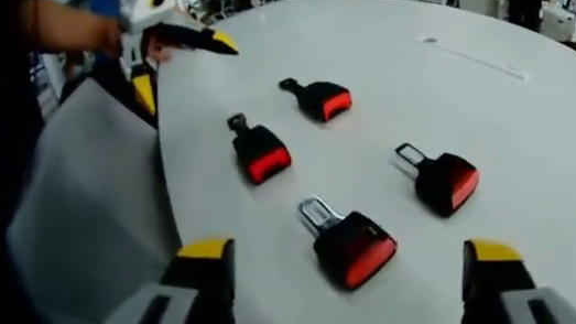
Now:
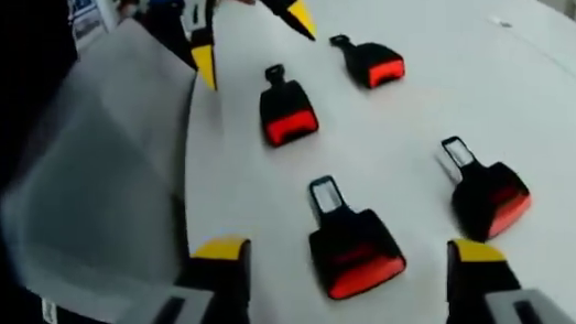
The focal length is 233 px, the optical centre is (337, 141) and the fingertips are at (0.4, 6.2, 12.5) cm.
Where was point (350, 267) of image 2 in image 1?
[356, 258]
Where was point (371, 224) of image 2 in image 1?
[360, 221]
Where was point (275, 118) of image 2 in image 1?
[253, 159]
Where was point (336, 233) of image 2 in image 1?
[335, 234]
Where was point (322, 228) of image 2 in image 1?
[320, 236]
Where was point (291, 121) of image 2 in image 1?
[268, 160]
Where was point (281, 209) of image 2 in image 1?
[279, 233]
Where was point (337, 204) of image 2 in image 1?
[326, 216]
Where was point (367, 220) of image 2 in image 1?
[355, 219]
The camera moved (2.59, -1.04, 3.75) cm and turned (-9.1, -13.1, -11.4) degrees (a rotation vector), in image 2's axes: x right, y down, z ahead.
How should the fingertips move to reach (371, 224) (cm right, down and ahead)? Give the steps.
Same point in image 1: (360, 221)
Lens distortion: small
With the camera's turn undone = (360, 221) rotated by (9.1, 13.1, 11.4) degrees = (401, 192)
Parallax in y = 192 - 224 = -32 px
Pixels from centre = 192 - 141 = 51 px
Depth = (focal length · move down - pixels from centre · move ahead) / parallax = (233 · (-1.04) - 51 · 3.75) / (-32) = (-242.32 - 191.25) / (-32) = -433.57 / (-32) = 13.5 cm
Right of the camera ≈ 2.1 cm
Down from the camera ≈ 5.0 cm
Offset = (right, down, depth) - fingertips = (2.1, 5.0, 13.5) - (0.4, 6.2, 12.5) = (1.7, -1.2, 1.0) cm
Would the fingertips close on that exact spot? maybe
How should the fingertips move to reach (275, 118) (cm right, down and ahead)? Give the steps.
Same point in image 1: (253, 159)
Lens distortion: too large to triangulate
Estimated depth ≈ 20.0 cm
Right of the camera = (x - centre x) · depth / focal length = (275 - 337) · 20.0 / 233 = -5.3 cm
Down from the camera = (y - centre y) · depth / focal length = (118 - 141) · 20.0 / 233 = -2.0 cm
Offset = (right, down, depth) - fingertips = (-5.3, -2.0, 20.0) - (0.4, 6.2, 12.5) = (-5.7, -8.2, 7.5) cm
Would the fingertips close on that exact spot? no
